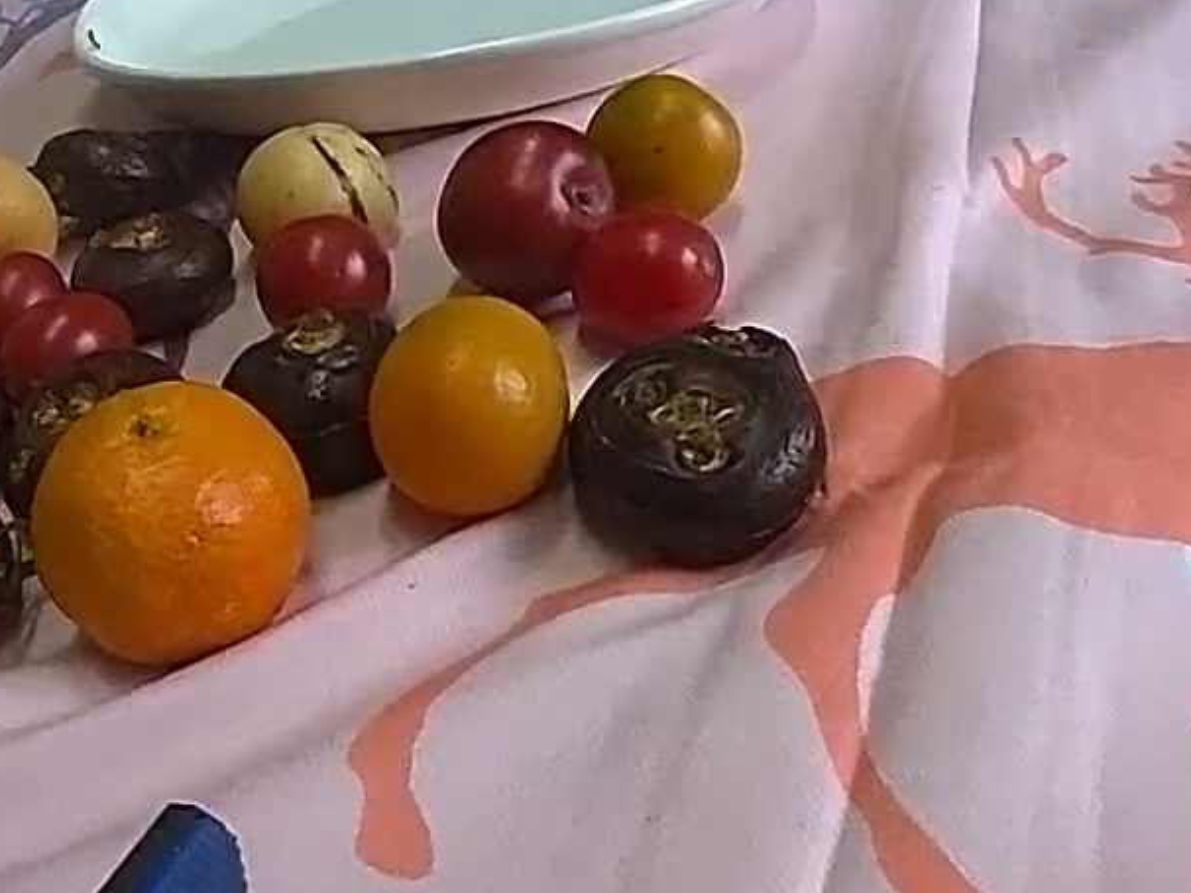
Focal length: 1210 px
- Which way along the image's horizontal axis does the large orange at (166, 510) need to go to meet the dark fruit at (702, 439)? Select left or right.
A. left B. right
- B. right
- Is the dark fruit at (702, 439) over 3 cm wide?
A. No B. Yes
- B. Yes
